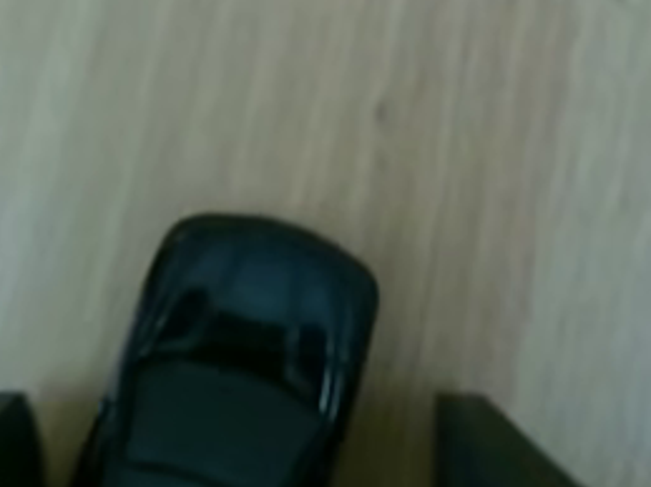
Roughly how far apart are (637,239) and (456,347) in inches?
1.06

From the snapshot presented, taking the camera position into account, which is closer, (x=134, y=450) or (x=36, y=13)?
(x=134, y=450)

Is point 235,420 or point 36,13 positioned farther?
point 36,13

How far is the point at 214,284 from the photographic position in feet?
0.36

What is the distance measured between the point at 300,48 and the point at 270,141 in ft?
0.04

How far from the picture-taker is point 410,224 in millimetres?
125

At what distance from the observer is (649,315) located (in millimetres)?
123

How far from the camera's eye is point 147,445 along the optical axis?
0.11 meters

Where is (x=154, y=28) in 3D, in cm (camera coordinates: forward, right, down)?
(12.7, -2.2, -2.8)

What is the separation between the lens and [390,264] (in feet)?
0.41

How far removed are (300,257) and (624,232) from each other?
0.04 m

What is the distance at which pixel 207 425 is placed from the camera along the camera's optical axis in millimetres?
106

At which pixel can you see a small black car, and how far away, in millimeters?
(240, 310), 109 millimeters

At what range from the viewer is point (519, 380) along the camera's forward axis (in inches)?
4.86

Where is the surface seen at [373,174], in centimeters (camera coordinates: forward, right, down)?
(12.5, 0.6, -0.9)

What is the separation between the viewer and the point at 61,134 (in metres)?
0.13
